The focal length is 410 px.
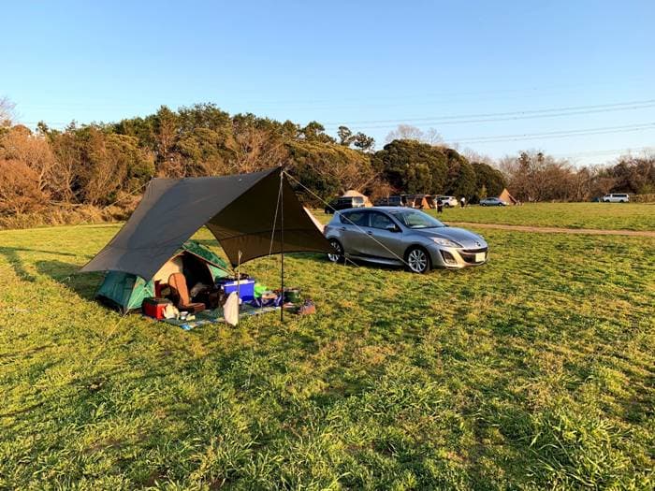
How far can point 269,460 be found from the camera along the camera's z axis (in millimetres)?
2586

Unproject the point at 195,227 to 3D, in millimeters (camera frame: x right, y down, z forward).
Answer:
(-1532, -206, 4750)

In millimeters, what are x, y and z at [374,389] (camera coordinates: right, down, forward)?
(406, 1239, 3529)

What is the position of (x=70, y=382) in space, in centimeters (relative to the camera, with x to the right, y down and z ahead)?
(-243, 130, 388)

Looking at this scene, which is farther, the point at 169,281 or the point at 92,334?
the point at 169,281

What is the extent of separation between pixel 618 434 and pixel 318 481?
6.92 feet

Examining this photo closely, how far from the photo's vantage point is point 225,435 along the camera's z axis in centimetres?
288

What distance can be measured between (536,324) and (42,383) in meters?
5.45

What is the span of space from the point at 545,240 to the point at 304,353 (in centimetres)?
1180

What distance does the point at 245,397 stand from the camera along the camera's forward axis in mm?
3500

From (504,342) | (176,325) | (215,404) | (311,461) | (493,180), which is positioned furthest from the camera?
(493,180)

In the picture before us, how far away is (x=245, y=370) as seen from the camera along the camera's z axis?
4.00 meters

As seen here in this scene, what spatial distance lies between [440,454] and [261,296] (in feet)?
14.0

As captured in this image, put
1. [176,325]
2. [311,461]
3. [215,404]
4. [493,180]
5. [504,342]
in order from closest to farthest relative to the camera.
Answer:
[311,461] → [215,404] → [504,342] → [176,325] → [493,180]

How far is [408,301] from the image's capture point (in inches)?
254

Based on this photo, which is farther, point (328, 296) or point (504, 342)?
point (328, 296)

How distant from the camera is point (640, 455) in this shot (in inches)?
103

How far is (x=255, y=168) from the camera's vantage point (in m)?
37.3

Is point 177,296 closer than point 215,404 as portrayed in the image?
No

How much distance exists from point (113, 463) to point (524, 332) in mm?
4364

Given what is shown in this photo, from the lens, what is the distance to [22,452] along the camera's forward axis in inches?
109

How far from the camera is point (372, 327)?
527 cm

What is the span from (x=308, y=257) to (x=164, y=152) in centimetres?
2847
